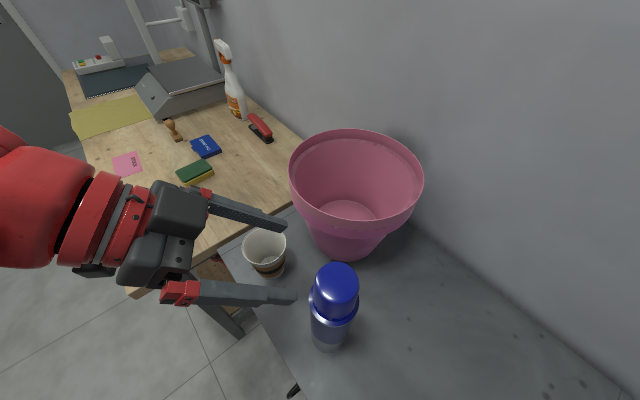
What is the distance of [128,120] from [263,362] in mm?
1258

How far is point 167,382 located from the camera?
1143 mm

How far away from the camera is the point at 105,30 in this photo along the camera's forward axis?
203.1cm

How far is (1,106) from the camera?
1.92 metres

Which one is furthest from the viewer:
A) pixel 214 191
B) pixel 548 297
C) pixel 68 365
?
pixel 68 365

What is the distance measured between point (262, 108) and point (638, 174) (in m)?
1.06

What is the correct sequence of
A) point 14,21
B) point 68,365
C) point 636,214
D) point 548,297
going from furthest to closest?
point 14,21
point 68,365
point 548,297
point 636,214

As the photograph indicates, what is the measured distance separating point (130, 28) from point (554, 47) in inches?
117.48

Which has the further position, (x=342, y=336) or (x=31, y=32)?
(x=31, y=32)

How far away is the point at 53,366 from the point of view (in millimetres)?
1176

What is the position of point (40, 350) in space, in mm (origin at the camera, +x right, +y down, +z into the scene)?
(-1417, 763, 1218)

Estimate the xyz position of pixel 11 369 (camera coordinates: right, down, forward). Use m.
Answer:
(-1.496, 0.822, 1.165)

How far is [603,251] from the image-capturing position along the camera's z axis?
14.25 inches

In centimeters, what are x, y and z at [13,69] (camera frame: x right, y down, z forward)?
(-236.0, -100.5, 185.0)

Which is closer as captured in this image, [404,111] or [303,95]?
[404,111]

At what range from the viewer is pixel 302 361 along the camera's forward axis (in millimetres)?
454

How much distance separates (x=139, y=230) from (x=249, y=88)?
3.486 feet

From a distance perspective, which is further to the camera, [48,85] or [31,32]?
[48,85]

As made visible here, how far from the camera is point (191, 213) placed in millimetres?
185

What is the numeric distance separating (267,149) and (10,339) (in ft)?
5.66

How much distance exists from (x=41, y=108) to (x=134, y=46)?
0.94 metres

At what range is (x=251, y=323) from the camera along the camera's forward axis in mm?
1315

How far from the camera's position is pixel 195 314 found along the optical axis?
52.75 inches
